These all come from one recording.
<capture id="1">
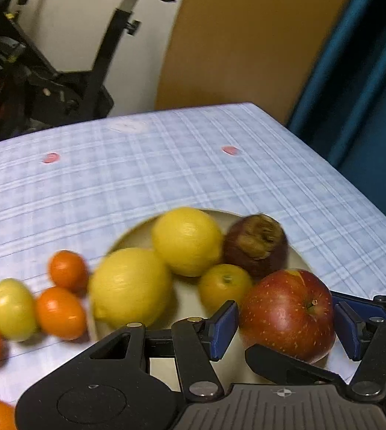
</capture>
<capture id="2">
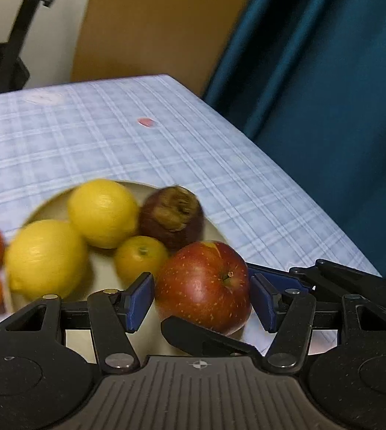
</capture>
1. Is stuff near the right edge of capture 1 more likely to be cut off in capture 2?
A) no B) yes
A
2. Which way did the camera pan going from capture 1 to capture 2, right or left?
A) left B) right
B
